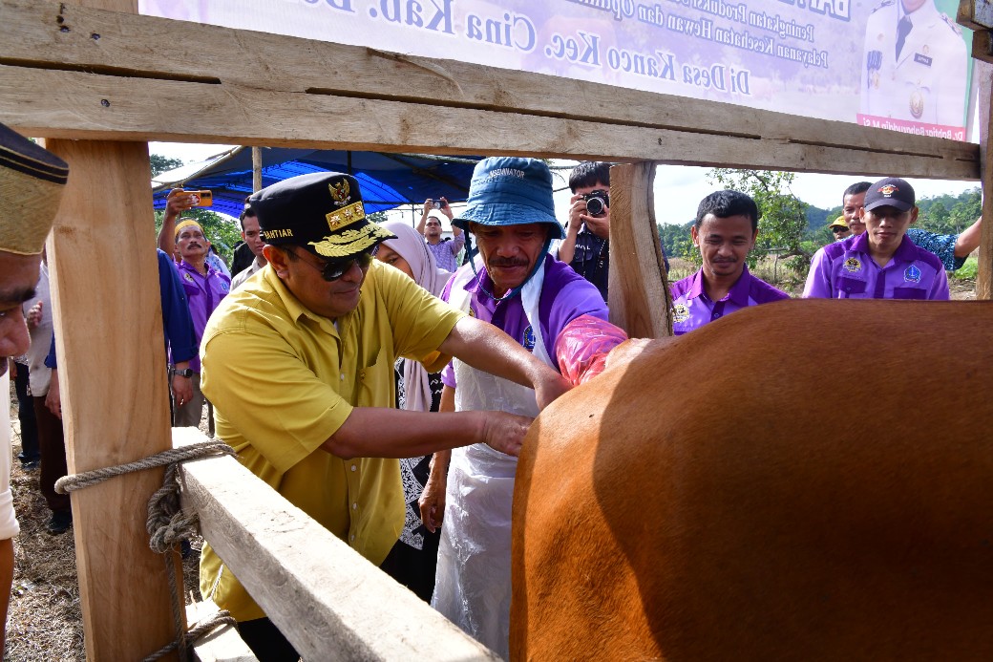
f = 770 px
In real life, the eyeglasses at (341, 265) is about 0.14 m long.
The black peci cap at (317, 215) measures 0.15 m across.
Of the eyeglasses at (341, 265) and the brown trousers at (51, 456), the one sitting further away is the brown trousers.
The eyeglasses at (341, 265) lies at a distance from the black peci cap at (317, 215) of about 0.10 m.
